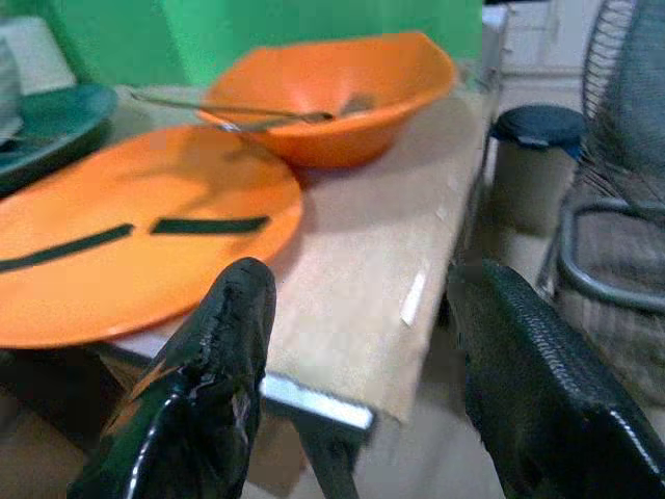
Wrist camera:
How far back from the lens is the spot at pixel x=101, y=348, in millimetres? A rough figure will do. Tell me briefly. -> Depth: 216 millimeters.
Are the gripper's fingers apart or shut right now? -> The gripper is open, with a wide gap between its two fingers.
Camera-to-spot at pixel x=343, y=281 range, in millimetres? A rough figure will do. Tell me briefly. -> 224 millimeters from the camera.
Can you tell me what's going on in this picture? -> A gripper with two dark, shiny fingers is held at the edge of a table set with bright orange dishware, with a chair off to the right.
In terms of depth, which comes first from the camera: the spot at x=244, y=112 or the spot at pixel x=489, y=374? Tell me briefly. -> Should be the spot at pixel x=489, y=374.
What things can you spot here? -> I can see an orange bowl, a flat orange disc with dark strips on it, metal utensils, a dark green dish, a table, a mesh-backed chair and two black gripper fingers.
